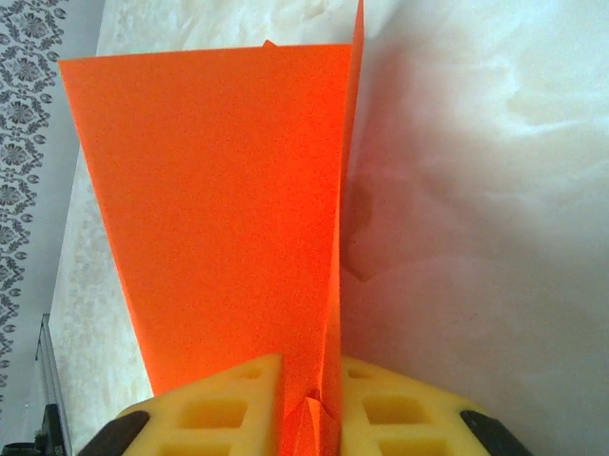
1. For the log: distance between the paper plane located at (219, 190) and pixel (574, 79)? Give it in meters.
0.079
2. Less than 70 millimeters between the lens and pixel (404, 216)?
No
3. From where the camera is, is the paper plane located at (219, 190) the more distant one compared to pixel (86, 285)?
No
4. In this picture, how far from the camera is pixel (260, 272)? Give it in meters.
0.100
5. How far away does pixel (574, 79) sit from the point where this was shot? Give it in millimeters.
70
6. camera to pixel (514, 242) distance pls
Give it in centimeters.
7.4
